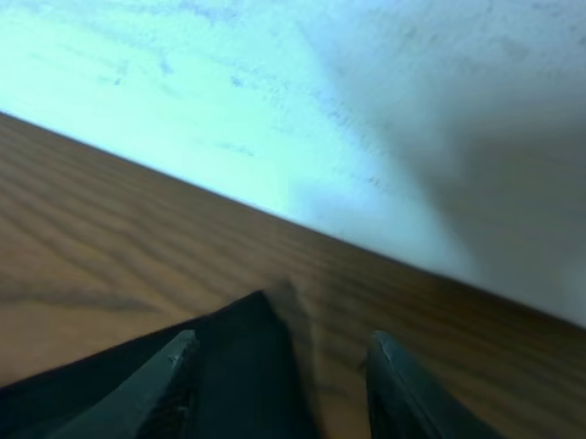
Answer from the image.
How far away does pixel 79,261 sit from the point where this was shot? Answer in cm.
roughly 19.0 cm

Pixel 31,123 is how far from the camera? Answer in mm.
roughly 232 mm

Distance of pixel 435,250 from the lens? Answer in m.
roughly 0.167 m

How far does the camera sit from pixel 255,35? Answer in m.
roughly 0.108 m

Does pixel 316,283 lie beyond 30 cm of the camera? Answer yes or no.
no

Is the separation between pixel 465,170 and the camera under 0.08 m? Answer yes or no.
no

